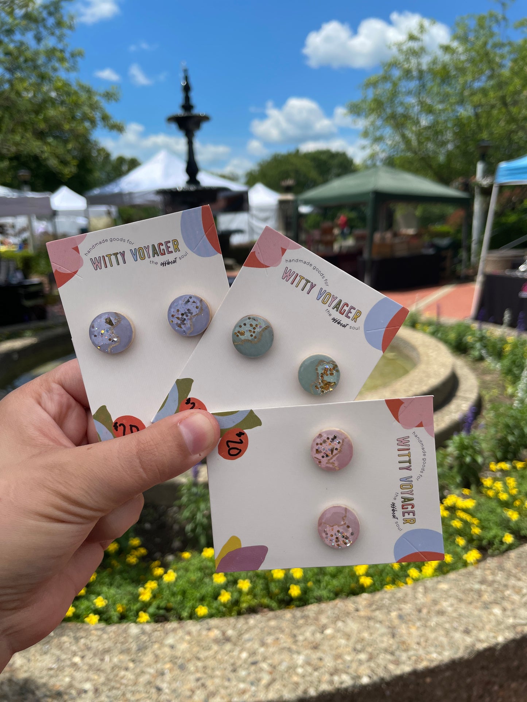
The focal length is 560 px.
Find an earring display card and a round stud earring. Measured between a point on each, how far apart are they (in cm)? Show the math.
Earring display card: at (297, 332), depth ≈ 21.3 cm
Round stud earring: at (332, 449), depth ≈ 21.0 cm
Offset in the image plane ≈ 4.6 cm
Depth offset = 21.3 − 21.0 = 0.3 cm
Distance = √(offset in the image plane² + depth offset²) = √(4.6² + 0.3²) = 4.6 cm
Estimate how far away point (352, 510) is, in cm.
21.9
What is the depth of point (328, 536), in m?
0.22
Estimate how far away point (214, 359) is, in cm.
21.3
